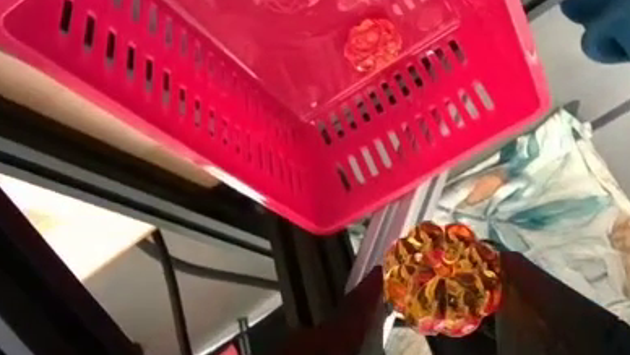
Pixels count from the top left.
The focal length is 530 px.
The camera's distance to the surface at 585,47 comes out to 54.9 cm.
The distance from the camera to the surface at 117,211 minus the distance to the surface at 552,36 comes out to -111.1 cm.
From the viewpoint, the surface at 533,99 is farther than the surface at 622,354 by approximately 13.4 cm.
